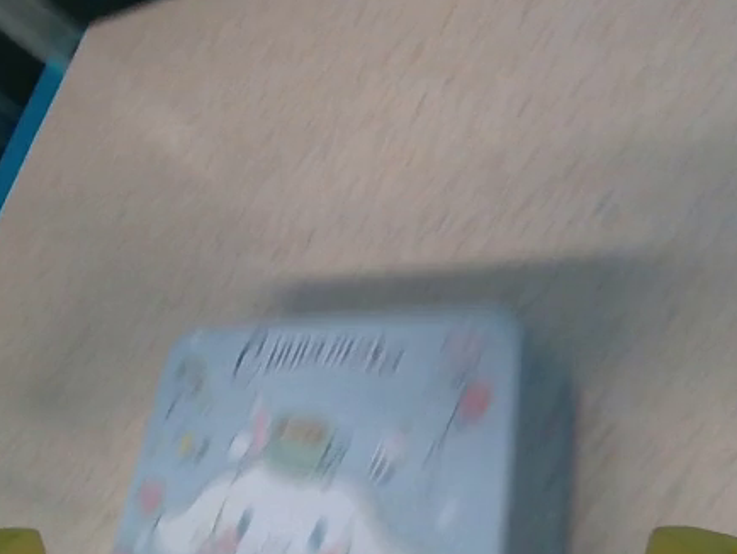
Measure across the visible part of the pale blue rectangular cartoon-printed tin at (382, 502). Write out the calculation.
True span ~ 18.2 cm
Edge pixels: (133, 489), (563, 513)
Span in the image = sqrt((563 - 133)**2 + (513 - 489)**2) = 431 px
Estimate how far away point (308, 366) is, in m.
0.264
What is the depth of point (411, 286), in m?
0.347
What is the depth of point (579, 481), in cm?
26.3
